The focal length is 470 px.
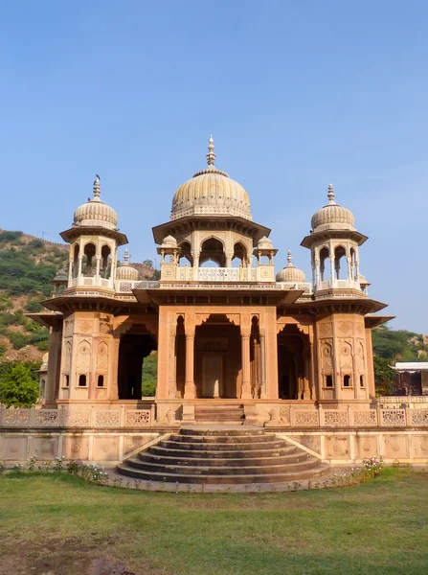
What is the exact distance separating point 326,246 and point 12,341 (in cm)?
6425

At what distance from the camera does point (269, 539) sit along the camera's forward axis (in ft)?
24.3

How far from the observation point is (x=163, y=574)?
5953 millimetres

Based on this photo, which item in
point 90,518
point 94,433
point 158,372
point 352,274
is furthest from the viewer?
point 352,274

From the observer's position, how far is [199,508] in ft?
31.3

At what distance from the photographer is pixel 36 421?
15.2 m

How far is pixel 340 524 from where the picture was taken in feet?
27.0

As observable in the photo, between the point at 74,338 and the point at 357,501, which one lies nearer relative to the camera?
the point at 357,501

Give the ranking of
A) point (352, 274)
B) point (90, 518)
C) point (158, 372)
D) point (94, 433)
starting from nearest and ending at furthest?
1. point (90, 518)
2. point (94, 433)
3. point (158, 372)
4. point (352, 274)

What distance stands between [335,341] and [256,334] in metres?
3.48

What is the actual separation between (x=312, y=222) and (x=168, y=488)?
14946 millimetres

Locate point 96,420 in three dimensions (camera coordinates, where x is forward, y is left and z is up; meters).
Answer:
(15.16, 3.84, -4.32)

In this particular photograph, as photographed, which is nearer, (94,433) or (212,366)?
(94,433)

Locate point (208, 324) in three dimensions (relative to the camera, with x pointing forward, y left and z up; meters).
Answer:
(21.78, 0.27, -1.73)

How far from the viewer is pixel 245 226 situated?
22500mm

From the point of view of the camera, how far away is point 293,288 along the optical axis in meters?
20.4

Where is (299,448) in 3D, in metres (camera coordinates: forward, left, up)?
(15.00, -2.75, -5.17)

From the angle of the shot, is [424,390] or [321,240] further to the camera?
[424,390]

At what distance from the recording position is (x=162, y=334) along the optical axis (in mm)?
18281

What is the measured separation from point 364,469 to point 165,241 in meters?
11.2

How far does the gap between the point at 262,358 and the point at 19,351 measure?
62.9 metres

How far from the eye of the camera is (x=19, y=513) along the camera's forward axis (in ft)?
29.9

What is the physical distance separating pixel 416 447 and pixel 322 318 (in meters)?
7.25
